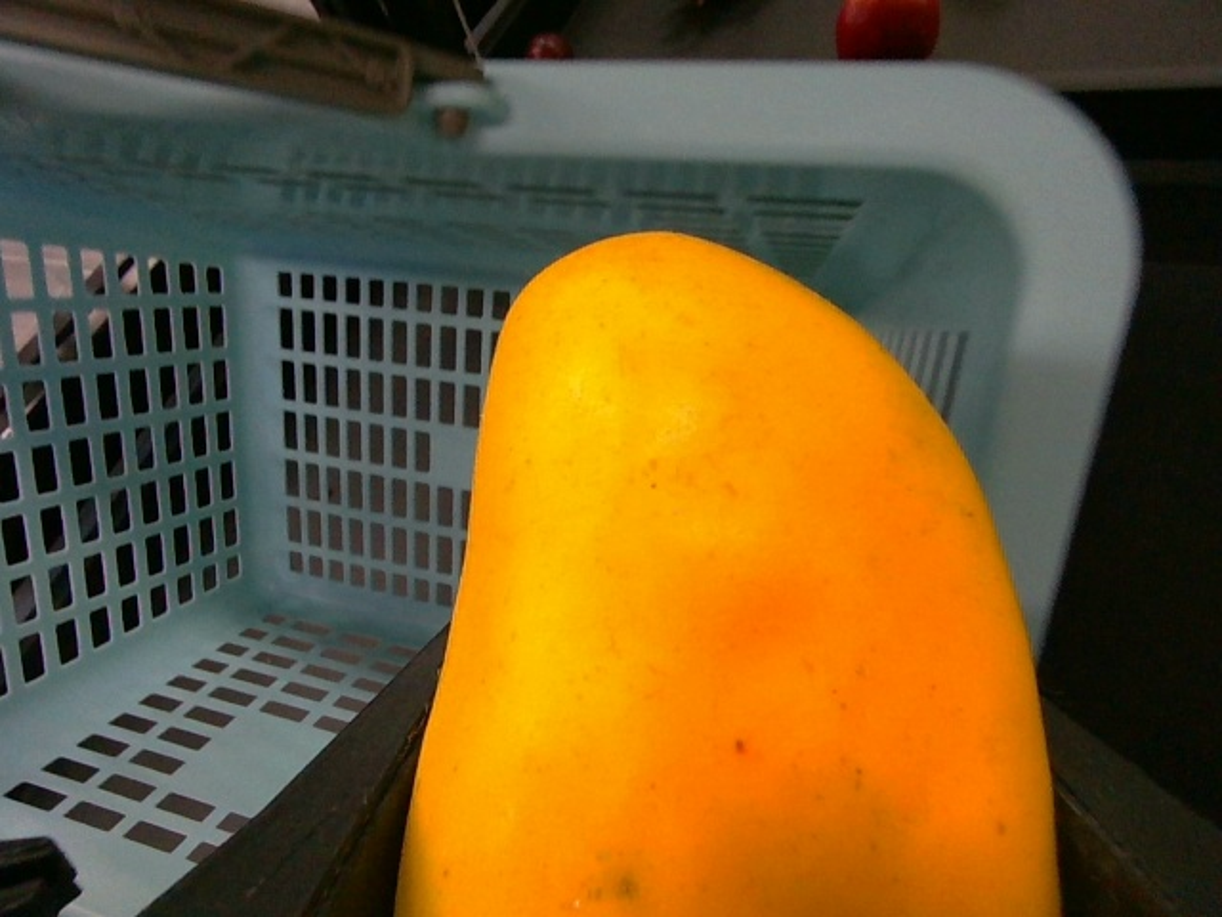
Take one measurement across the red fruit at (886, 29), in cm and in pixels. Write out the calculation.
Physical size ≈ 9.4 cm
Endpoints: (837, 29), (938, 29)
Size in pixels = 938 − 837 = 101 px
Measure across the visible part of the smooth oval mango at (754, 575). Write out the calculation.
Physical size ≈ 5.1 cm
Endpoints: (463, 575), (1007, 575)
Size in pixels = 1007 − 463 = 544 px
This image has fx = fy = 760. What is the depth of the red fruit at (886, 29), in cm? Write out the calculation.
Distance from the camera = focal length × physical size / size in pixels = 760 × 9.4 / 101 = 70.7 cm
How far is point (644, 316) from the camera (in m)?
0.071
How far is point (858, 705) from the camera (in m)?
0.063
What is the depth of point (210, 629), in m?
0.390
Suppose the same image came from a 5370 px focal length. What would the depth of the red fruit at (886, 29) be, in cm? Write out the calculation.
Distance from the camera = focal length × physical size / size in pixels = 5370 × 9.4 / 101 = 499.8 cm
